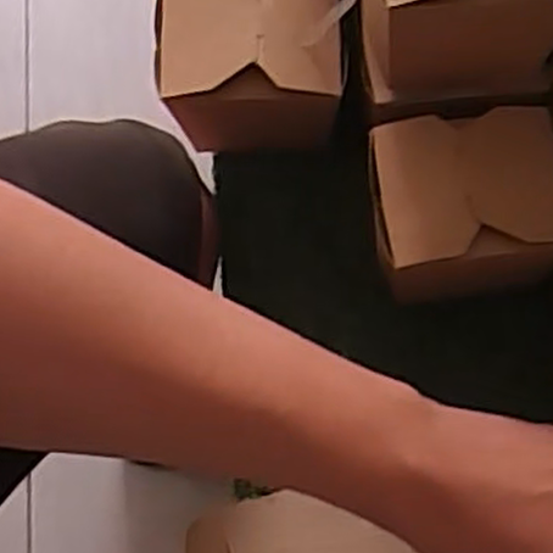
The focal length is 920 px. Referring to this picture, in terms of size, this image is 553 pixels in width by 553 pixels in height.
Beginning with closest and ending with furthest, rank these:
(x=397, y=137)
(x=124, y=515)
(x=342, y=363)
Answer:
(x=342, y=363)
(x=397, y=137)
(x=124, y=515)

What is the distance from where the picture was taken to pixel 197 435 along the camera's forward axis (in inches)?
14.37

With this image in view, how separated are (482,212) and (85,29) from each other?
2.799 ft

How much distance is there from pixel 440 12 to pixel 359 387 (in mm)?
176

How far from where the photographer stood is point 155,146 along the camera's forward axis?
1.603 ft

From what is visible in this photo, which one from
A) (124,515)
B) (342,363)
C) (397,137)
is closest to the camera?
(342,363)

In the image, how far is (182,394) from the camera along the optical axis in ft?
1.173

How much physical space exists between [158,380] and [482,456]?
13.4 cm

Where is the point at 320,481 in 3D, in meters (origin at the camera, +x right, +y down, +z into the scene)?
(0.018, 0.082, 0.369)

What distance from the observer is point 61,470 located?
3.069 ft

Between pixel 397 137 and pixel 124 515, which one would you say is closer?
pixel 397 137

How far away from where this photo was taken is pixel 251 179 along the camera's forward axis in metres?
0.588

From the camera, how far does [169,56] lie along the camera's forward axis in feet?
1.636

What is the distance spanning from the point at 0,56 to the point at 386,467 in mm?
984

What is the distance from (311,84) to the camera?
49.1cm

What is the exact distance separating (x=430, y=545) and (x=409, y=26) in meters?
0.234

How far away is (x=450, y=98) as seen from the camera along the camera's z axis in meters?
0.488

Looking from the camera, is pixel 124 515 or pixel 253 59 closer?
pixel 253 59

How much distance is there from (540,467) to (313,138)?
262mm

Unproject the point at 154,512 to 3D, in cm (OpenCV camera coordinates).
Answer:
(-11.9, 23.3, 93.0)

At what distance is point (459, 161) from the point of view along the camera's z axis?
1.513ft

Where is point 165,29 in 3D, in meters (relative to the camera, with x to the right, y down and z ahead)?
(-0.060, -0.134, 0.508)
